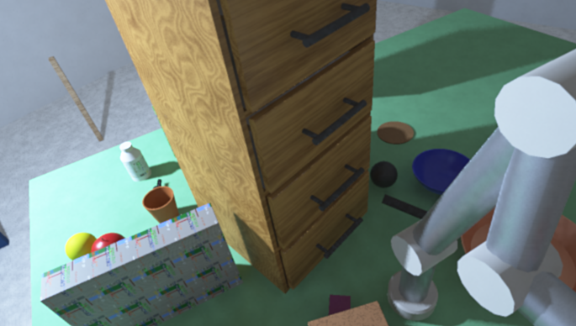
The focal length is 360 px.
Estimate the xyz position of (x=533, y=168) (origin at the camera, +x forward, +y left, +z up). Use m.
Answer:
(0.297, -0.206, -0.005)

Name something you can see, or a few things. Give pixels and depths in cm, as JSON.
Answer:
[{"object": "coaster", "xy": [395, 133], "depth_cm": 104.0}, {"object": "ball", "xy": [79, 245], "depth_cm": 80.8}, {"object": "bowl", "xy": [438, 168], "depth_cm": 91.4}, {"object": "cup", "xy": [160, 200], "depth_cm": 91.0}]

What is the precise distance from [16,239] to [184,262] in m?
2.061

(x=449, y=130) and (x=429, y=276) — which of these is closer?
(x=429, y=276)

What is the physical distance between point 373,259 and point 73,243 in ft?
2.159

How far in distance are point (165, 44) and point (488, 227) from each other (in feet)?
2.404

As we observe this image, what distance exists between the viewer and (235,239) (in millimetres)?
761

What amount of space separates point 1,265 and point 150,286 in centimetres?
193.0

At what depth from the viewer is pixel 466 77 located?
1.211 meters

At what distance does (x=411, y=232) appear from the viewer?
0.550 m

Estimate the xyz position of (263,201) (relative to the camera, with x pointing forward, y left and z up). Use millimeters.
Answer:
(539, 36, -57)

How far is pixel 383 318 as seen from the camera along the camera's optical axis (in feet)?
1.951

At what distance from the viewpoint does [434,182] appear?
0.886 metres

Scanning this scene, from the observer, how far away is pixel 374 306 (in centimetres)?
61.2

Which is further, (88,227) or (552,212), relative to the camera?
(88,227)

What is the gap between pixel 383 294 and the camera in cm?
70.2

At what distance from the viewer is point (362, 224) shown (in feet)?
2.712
